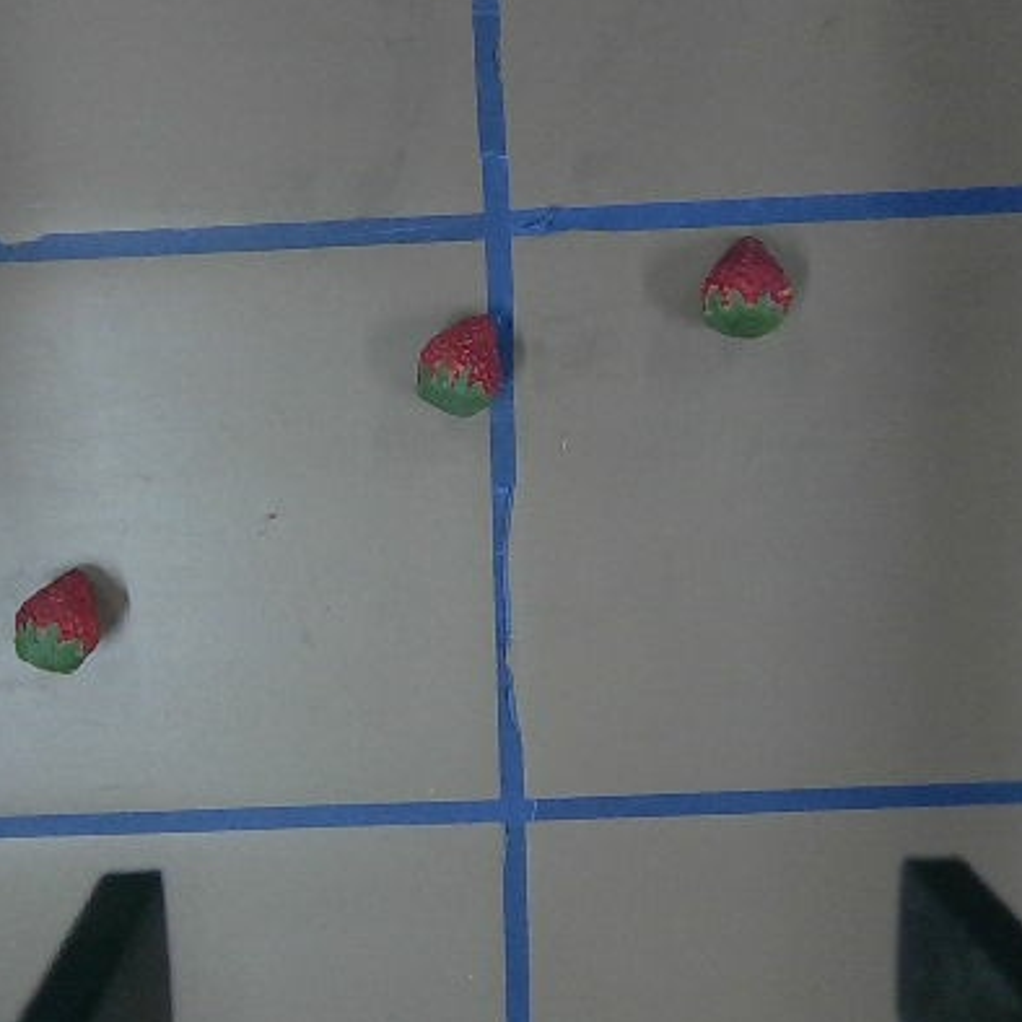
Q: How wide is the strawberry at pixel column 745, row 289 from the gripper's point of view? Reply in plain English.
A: 0.031 m, roughly.
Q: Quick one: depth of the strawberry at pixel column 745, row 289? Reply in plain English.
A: Its depth is about 0.428 m.
